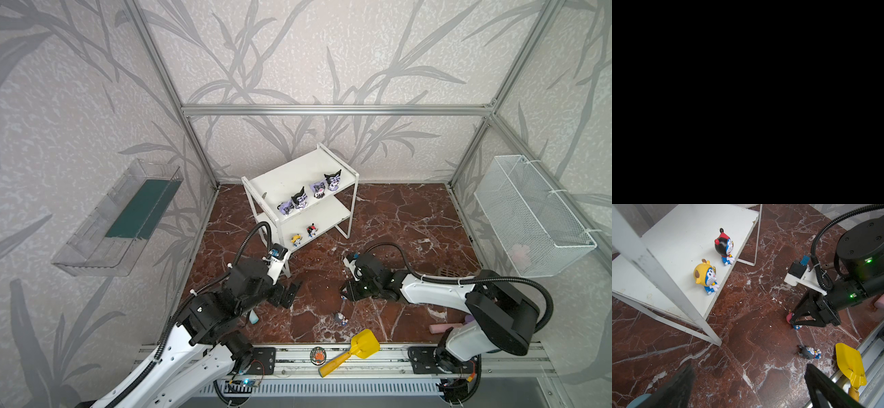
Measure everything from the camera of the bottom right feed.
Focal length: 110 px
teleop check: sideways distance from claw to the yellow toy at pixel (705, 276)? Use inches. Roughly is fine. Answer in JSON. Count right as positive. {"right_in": -2}
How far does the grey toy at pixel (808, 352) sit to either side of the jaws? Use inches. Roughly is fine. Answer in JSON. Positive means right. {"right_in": 6}
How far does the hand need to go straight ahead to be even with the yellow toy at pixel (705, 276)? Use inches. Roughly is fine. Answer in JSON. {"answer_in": 4}
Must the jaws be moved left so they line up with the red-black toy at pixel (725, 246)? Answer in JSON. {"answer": true}
